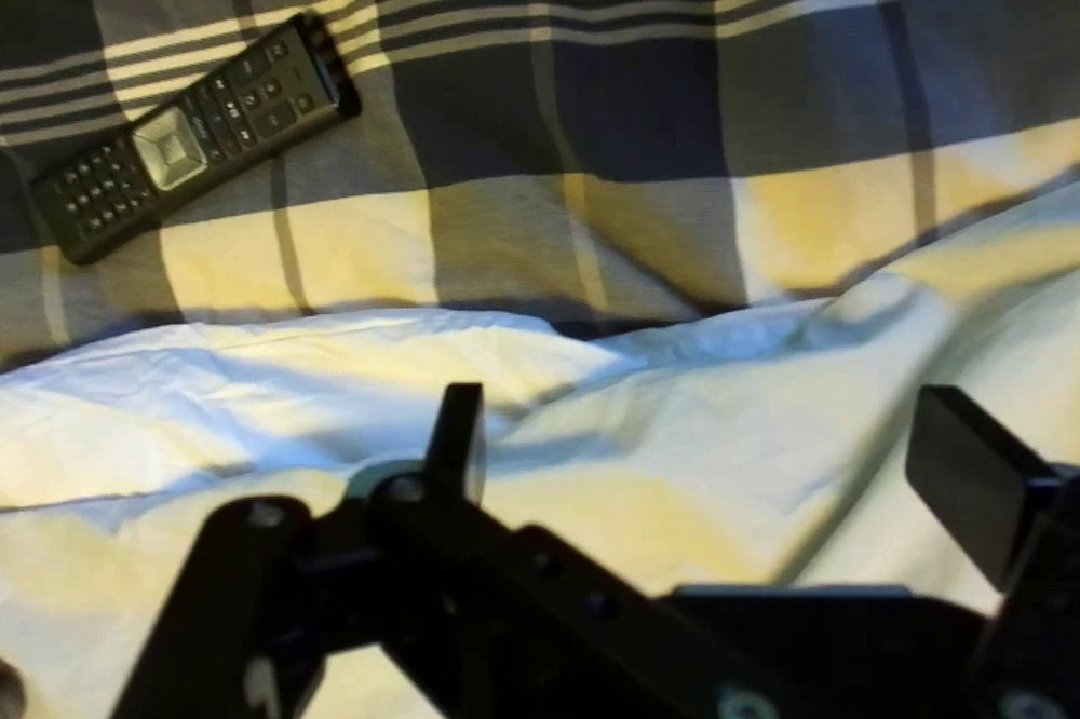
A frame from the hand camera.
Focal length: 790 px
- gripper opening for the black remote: 4.7 centimeters.
